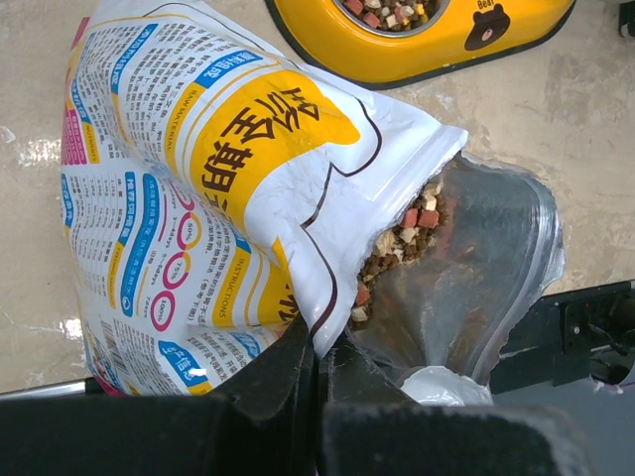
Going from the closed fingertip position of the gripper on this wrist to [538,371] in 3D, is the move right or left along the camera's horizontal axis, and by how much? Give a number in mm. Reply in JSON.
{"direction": "right", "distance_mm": 283}

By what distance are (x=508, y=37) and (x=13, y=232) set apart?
49.8 cm

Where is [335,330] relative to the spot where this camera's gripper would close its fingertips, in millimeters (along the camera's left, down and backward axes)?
(-3, -2, 38)

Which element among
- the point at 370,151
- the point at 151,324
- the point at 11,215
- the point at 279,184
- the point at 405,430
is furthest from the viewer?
the point at 11,215

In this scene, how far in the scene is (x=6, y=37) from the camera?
34.2 cm

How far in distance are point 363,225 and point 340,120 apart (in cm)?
5.0

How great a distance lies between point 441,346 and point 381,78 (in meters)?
0.297

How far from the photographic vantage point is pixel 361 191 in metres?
0.156

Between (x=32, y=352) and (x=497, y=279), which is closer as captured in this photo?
(x=497, y=279)

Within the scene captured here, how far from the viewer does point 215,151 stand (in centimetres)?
15.4

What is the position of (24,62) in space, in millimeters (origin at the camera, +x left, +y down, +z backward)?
(228, -137, -347)

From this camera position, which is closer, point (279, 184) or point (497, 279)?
point (279, 184)

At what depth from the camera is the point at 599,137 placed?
52.0 cm

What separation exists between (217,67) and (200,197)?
0.171 feet

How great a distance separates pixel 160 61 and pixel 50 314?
0.929ft

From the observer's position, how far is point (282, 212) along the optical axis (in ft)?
0.437

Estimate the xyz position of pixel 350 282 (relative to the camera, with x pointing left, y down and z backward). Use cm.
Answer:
(-1.0, 1.3, -12.7)

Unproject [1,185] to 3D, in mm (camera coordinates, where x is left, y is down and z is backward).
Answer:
(250, -41, -353)

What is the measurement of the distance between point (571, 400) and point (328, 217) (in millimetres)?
580

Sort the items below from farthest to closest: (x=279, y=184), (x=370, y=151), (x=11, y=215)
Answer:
(x=11, y=215) → (x=370, y=151) → (x=279, y=184)

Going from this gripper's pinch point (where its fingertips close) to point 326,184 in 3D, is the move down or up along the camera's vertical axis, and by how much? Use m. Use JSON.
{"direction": "up", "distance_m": 0.044}

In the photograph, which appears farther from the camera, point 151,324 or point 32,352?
point 32,352

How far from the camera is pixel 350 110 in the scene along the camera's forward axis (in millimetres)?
179

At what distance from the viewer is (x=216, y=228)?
181mm

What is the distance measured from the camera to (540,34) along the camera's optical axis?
17.93 inches

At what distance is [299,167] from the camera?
148 mm

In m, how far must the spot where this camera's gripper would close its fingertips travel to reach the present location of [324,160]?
0.055
